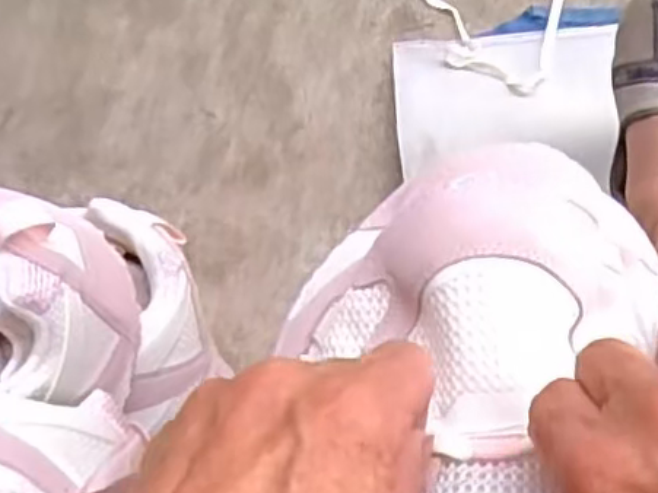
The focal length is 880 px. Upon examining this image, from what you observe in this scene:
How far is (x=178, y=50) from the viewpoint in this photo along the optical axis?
886 millimetres

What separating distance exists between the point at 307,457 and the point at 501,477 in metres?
0.086

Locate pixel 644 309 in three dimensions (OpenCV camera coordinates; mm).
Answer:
(163, 32, 434)

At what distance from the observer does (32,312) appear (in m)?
0.435

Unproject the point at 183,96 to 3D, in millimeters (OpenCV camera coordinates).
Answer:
(-128, -134, 861)

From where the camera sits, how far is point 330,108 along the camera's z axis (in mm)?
835

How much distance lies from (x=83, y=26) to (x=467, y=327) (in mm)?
724

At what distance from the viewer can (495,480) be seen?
0.264 m

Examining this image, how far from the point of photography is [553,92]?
786 mm

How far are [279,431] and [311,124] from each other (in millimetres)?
638

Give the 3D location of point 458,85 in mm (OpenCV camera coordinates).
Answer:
(122, -144, 808)

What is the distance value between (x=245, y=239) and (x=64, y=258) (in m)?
0.338

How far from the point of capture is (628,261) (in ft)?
1.444

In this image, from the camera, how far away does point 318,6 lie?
0.891m

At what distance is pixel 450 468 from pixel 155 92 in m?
0.664

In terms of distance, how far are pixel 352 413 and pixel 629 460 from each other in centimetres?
6.8

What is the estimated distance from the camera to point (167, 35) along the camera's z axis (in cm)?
89.5

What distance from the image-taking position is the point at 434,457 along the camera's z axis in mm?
271
